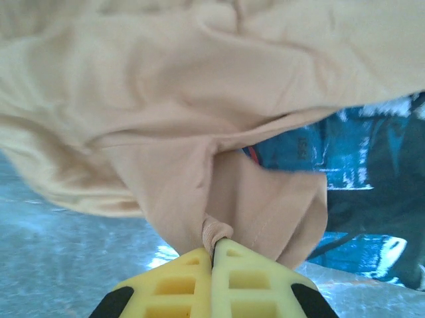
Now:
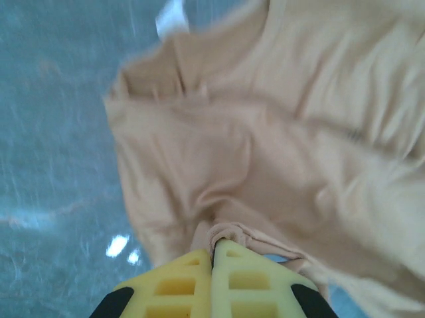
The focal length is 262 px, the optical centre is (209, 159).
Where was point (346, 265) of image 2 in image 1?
hidden
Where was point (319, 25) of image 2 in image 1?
out of view
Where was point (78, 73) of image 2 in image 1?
out of view
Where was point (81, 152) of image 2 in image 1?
out of view
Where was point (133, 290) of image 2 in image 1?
on the gripper
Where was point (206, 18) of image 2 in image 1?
out of view
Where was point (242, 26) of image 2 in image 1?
out of view
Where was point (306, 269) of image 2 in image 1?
hidden
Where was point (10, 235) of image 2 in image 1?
out of view
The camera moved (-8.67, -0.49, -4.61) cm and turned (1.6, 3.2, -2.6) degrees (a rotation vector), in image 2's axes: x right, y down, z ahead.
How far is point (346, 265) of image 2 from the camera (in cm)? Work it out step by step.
Same point in image 1: hidden, so can't triangulate
Estimated depth ≈ 23.8 cm
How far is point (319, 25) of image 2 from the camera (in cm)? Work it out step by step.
Same point in image 1: out of view, so can't triangulate
Estimated depth ≈ 23.0 cm
